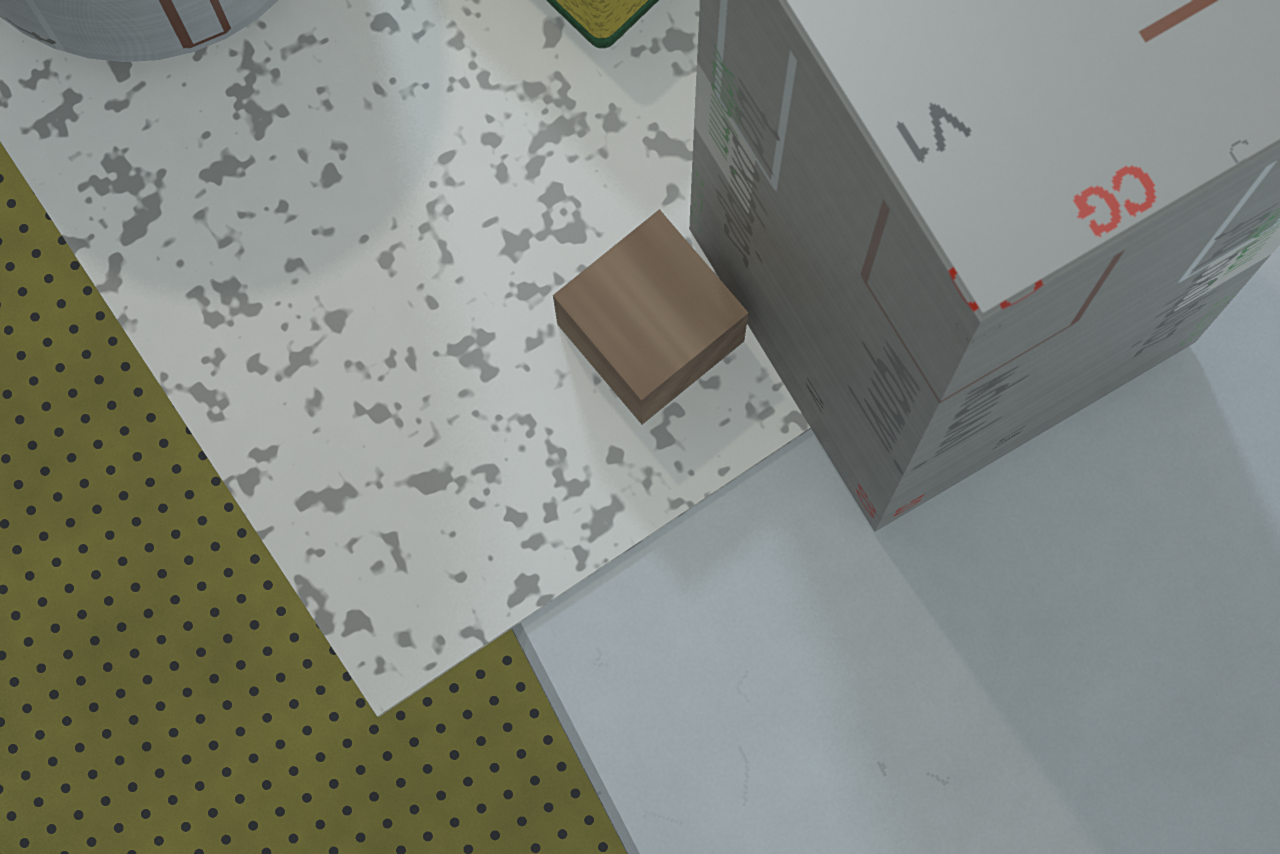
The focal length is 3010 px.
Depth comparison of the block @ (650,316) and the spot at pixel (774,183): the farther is the block @ (650,316).
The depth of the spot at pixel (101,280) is 603 mm.
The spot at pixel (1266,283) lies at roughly 604 mm from the camera.
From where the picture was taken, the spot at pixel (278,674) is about 1410 mm away.
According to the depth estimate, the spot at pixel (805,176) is 458 mm from the camera.
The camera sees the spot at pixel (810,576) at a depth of 594 mm.
